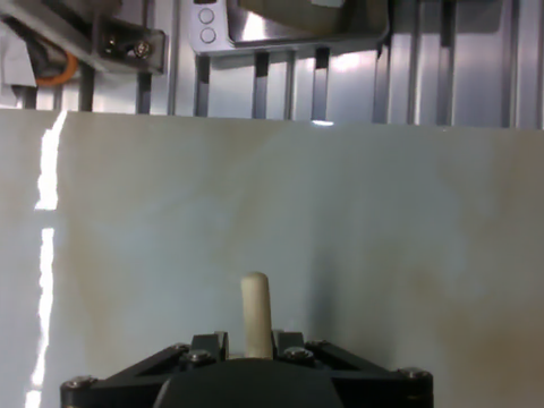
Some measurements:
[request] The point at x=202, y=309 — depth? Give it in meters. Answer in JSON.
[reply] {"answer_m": 0.33}
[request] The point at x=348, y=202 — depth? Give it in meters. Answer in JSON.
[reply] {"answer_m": 0.33}
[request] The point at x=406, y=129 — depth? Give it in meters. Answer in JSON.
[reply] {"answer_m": 0.32}
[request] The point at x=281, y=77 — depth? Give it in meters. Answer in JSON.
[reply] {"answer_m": 0.33}
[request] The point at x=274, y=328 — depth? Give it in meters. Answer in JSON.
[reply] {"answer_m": 0.32}
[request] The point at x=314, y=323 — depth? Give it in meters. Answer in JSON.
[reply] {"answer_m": 0.32}
